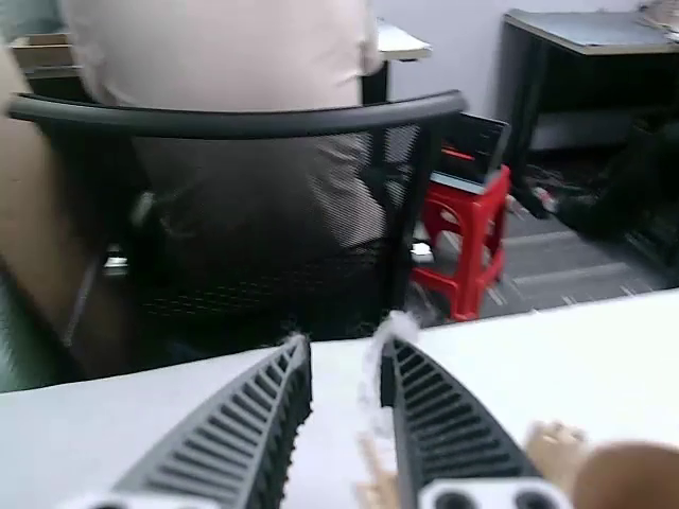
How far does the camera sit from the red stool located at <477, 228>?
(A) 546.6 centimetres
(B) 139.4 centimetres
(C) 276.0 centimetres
(B) 139.4 centimetres
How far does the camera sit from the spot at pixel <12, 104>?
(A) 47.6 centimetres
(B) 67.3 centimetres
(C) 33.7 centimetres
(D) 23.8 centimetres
(A) 47.6 centimetres
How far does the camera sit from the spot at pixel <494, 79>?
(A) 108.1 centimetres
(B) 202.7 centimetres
(B) 202.7 centimetres
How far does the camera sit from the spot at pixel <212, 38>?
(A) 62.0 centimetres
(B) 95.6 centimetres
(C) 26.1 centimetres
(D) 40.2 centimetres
(A) 62.0 centimetres
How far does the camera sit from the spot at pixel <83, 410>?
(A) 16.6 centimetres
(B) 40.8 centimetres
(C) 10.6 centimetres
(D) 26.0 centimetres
(B) 40.8 centimetres
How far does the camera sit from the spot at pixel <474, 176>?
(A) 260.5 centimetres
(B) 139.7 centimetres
(B) 139.7 centimetres
